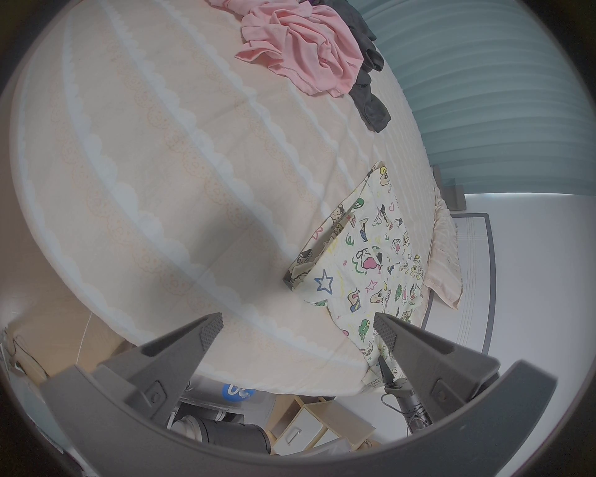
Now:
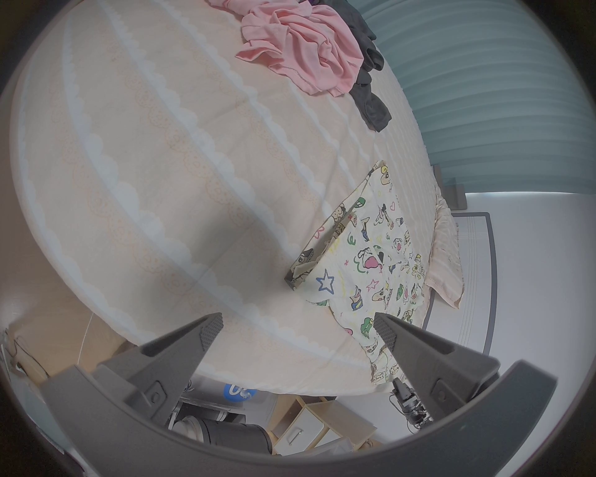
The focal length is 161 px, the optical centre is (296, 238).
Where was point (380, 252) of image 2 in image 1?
[379, 252]
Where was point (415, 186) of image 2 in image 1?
[414, 187]
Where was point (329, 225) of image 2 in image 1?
[327, 225]
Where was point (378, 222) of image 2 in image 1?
[377, 222]
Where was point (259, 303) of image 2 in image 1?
[258, 303]
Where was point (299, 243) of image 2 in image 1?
[297, 243]
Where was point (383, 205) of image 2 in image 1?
[382, 206]
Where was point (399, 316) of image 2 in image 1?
[398, 316]
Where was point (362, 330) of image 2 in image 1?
[359, 332]
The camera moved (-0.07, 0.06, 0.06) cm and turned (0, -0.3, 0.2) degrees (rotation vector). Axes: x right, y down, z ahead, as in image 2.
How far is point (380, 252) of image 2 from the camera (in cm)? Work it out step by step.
Same point in image 1: (379, 252)
Lens distortion: small
Without the rotation = (379, 252) rotated by (0, 0.3, -0.2) degrees = (380, 252)
Shift in x = 380 - 380 = 0 px, too small to triangulate
Depth by eye ≈ 25.7 cm
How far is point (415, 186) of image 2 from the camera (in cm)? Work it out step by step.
Same point in image 1: (414, 187)
Lens distortion: too large to triangulate
Depth by eye ≈ 51.8 cm
